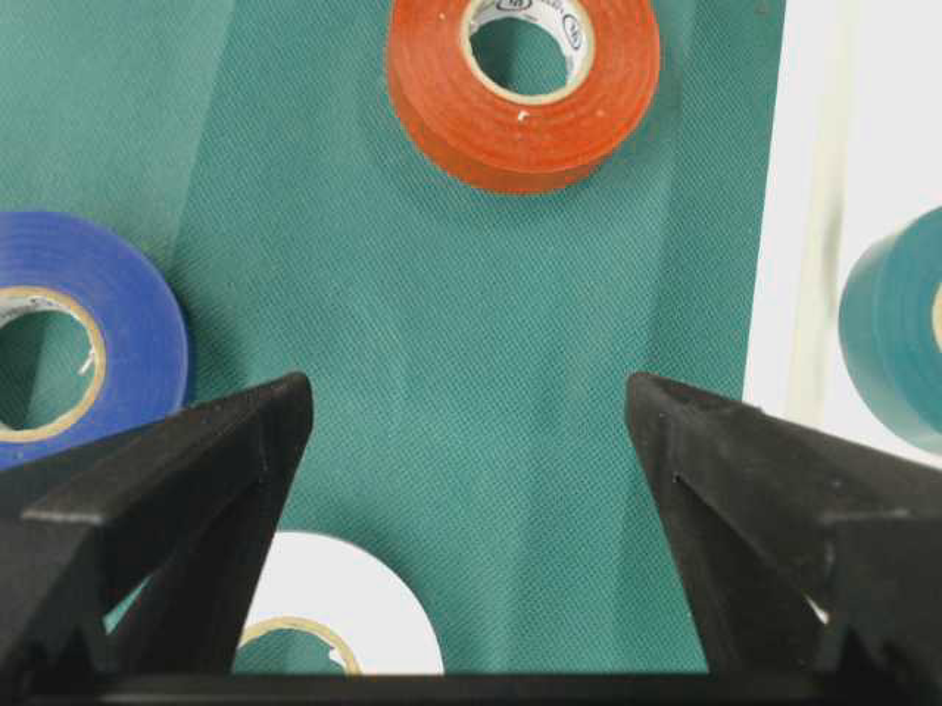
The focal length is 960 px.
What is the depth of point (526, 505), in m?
0.26
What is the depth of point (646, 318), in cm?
26.9
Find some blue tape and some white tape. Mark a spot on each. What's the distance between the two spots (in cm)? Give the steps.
Blue tape: pixel (131, 324), depth ≈ 23.1 cm
White tape: pixel (368, 605), depth ≈ 22.9 cm
Offset across the image ≈ 8.9 cm
Depth offset = 23.1 - 22.9 = 0.2 cm
Total distance = √(offset across the image² + depth offset²) = √(8.9² + 0.2²) = 8.9 cm
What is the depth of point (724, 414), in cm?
12.4
